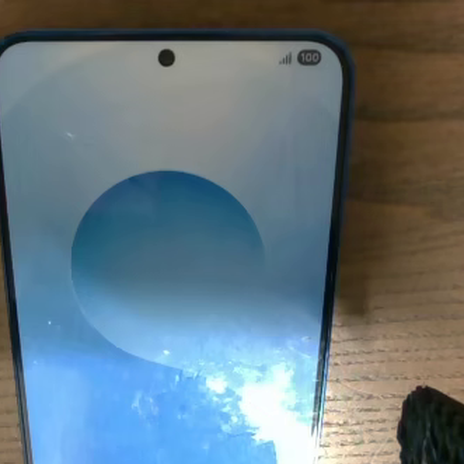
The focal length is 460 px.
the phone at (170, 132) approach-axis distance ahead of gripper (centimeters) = 2.4
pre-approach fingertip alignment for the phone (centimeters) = 0.3 to the left; 5.3 up
